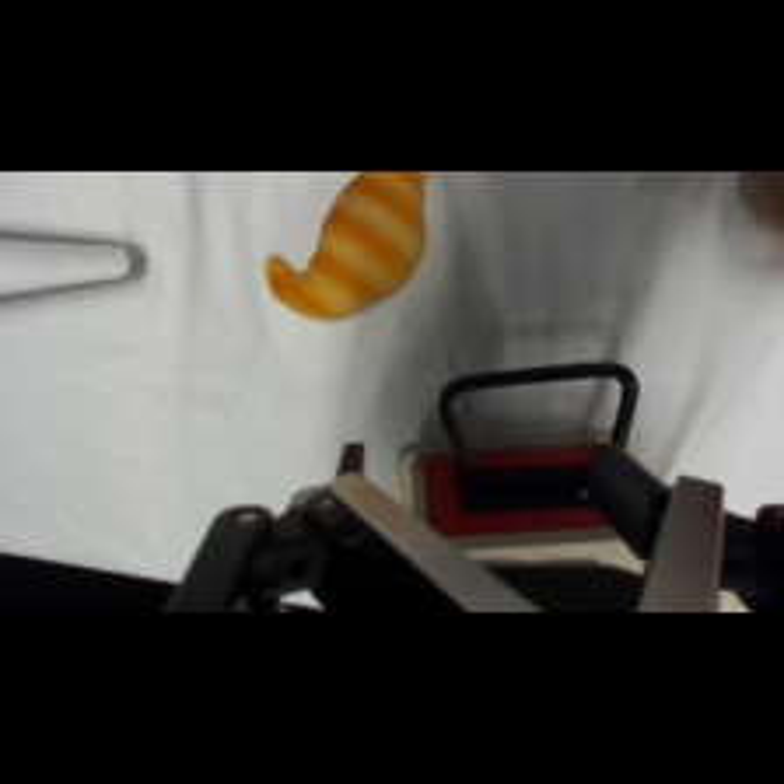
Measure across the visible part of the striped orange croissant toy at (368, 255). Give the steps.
Physical size ≈ 5.1 cm
Opposite edges: (330, 215), (397, 286)
Size in the image = √((397 − 330)² + (286 − 215)²) = 98 px
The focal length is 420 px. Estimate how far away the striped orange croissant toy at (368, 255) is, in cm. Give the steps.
Distance from the camera = focal length × physical size / size in the image = 420 × 5.1 / 98 = 21.9 cm
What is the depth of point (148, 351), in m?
0.27
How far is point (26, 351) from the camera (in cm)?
27.3
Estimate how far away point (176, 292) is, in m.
0.26
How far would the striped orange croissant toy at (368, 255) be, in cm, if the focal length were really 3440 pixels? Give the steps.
Distance from the camera = focal length × physical size / size in the image = 3440 × 5.1 / 98 = 179.0 cm
